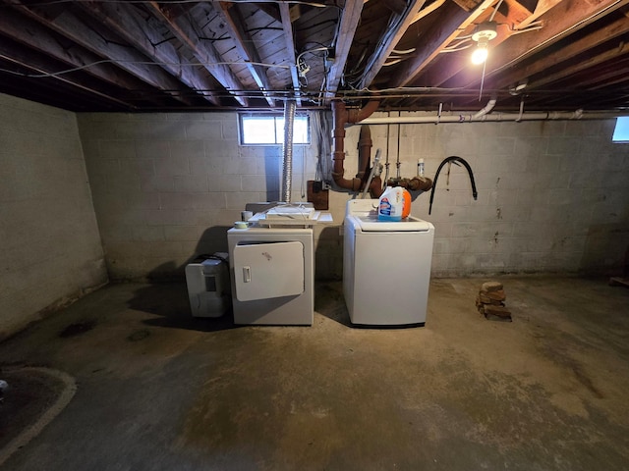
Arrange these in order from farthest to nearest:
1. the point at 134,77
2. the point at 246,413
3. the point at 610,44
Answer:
the point at 134,77
the point at 610,44
the point at 246,413

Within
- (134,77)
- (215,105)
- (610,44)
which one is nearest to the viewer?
(610,44)

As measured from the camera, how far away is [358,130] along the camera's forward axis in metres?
2.98

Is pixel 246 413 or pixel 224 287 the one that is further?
pixel 224 287

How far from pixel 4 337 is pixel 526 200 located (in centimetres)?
542

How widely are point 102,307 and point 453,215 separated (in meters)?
4.05

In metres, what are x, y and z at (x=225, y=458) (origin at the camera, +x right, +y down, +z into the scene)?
(-0.42, 1.05, 1.22)

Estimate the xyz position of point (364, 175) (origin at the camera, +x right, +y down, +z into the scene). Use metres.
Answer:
(0.57, -0.70, 2.97)

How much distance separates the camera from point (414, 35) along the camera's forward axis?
1754mm

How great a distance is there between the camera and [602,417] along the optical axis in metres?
1.39

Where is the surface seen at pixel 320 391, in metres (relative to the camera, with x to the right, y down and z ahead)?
(0.04, 0.96, 1.59)

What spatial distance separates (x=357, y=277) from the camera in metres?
2.13

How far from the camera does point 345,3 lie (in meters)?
1.21

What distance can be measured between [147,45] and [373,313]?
2.48 m

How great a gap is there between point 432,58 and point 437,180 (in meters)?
1.64

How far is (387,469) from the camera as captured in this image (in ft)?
3.84

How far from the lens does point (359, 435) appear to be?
133 cm

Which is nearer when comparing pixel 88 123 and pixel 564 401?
pixel 564 401

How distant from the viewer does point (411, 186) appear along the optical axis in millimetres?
2959

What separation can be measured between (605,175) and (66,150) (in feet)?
20.3

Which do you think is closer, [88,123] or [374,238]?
[374,238]

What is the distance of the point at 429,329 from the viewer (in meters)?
2.23

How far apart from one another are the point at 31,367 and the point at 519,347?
11.6 feet
